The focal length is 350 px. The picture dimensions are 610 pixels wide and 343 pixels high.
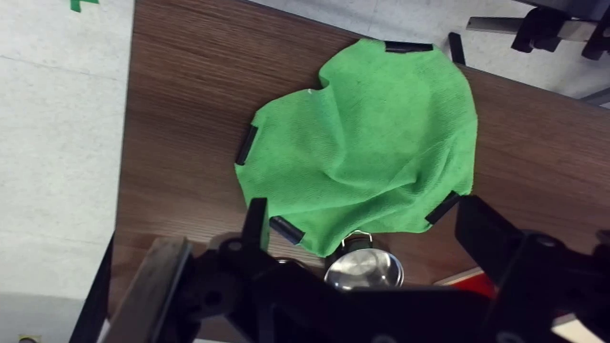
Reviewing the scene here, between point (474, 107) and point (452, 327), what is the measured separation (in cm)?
32.5

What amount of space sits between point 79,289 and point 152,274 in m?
1.54

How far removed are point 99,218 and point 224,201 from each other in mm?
997

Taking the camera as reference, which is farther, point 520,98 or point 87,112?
point 87,112

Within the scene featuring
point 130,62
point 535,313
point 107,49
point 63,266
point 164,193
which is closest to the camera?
point 535,313

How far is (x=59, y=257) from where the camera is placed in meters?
1.26

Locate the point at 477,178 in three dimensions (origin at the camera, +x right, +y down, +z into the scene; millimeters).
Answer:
(208, 6, 424)

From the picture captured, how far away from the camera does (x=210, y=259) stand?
0.11 metres

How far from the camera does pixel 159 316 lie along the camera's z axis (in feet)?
0.28

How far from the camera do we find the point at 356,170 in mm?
389

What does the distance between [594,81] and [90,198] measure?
1627 millimetres

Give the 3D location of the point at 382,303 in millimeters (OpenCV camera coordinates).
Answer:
(20, 34, 90)

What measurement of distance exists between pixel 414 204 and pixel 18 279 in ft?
5.00

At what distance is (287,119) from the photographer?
37.3cm

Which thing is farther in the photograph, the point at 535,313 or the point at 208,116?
the point at 208,116

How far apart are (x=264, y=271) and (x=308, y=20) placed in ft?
0.98

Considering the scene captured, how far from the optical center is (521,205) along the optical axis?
447 millimetres

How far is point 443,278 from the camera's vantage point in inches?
19.44

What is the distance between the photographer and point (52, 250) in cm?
123.9

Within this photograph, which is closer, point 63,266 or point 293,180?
point 293,180

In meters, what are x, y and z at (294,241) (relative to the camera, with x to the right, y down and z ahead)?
(-0.015, 0.085, 0.434)

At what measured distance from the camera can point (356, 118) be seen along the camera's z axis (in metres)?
0.37

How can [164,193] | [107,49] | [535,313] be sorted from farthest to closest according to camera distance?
[107,49] → [164,193] → [535,313]
